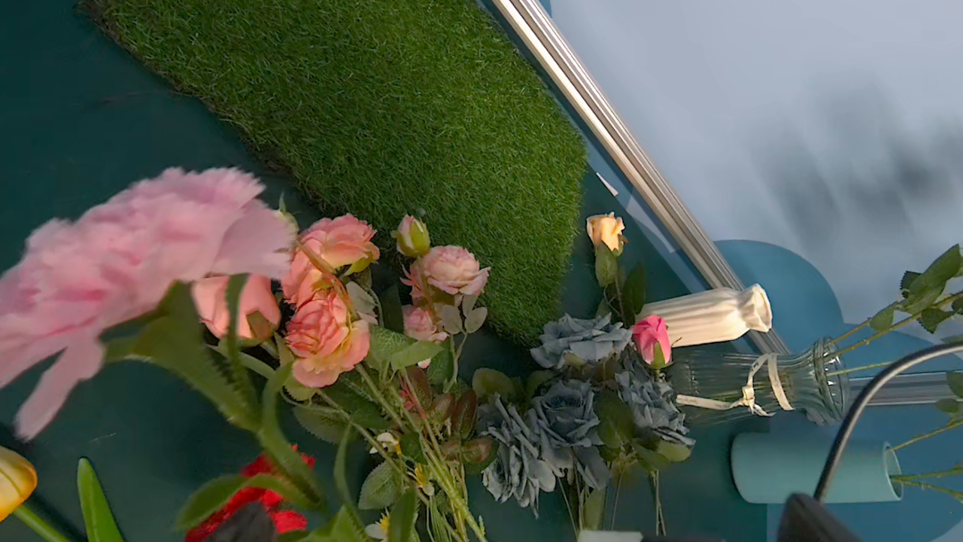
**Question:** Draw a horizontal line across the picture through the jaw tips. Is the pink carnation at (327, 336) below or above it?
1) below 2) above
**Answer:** 2

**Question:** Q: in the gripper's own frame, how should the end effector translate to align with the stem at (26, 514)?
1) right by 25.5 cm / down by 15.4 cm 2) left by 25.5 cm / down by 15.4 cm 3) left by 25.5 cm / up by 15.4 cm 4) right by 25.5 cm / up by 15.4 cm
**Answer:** 2

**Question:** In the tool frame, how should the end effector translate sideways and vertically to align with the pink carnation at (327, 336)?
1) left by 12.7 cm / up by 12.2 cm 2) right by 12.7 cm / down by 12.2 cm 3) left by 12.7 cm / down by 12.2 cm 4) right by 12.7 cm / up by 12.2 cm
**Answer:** 3

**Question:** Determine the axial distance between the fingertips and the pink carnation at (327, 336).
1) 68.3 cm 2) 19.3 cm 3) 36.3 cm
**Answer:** 2

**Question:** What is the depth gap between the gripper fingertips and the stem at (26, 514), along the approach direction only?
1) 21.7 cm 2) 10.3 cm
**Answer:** 2

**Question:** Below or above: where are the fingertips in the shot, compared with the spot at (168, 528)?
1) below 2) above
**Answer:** 2

